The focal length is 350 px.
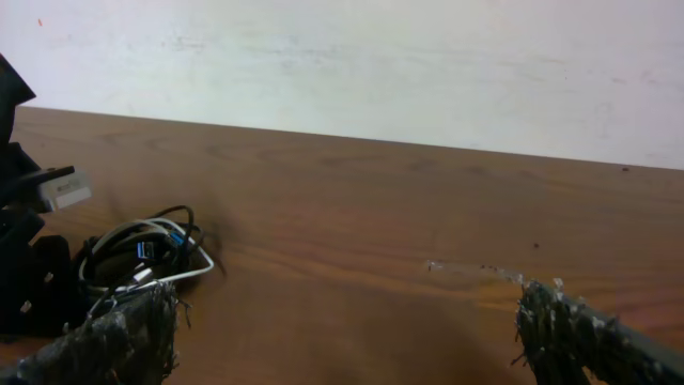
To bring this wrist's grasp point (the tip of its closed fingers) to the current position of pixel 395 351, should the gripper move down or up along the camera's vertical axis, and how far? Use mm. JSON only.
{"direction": "down", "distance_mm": 87}

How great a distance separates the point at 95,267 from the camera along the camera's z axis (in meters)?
0.307

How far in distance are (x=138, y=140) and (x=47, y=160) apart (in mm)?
125

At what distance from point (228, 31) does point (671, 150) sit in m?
0.708

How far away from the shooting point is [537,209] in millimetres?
429

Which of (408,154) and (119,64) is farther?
(119,64)

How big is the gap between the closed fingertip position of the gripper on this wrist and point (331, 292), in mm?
223

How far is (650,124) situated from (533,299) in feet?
1.953

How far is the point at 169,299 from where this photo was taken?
3.72 inches

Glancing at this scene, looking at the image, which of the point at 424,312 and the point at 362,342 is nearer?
the point at 362,342

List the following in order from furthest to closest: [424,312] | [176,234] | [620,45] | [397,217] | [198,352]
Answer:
[620,45], [397,217], [176,234], [424,312], [198,352]

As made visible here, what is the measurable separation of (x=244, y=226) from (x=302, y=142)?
0.233 metres

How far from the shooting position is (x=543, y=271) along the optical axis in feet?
1.108

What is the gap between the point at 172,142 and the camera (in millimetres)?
578

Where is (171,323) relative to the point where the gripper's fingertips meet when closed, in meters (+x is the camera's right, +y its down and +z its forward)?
(-0.046, 0.002, 0.001)

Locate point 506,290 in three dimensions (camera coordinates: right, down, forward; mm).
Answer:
(153, 91, 315)

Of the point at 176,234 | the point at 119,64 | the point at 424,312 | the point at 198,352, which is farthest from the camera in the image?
the point at 119,64

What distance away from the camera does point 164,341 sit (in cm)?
9.0

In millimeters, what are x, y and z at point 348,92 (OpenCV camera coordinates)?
(16, -161, 567)

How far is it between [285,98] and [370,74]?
0.492 feet

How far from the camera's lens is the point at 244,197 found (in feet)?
1.441

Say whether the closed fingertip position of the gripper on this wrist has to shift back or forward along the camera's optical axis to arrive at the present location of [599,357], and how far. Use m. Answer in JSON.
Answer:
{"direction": "back", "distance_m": 0.028}

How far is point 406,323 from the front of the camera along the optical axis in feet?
0.929

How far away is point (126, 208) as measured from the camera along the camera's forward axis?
416 mm

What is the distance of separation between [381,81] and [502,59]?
0.588 feet

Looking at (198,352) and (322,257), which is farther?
(322,257)

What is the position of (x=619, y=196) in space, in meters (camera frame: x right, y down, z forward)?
(0.374, 0.007, 0.458)
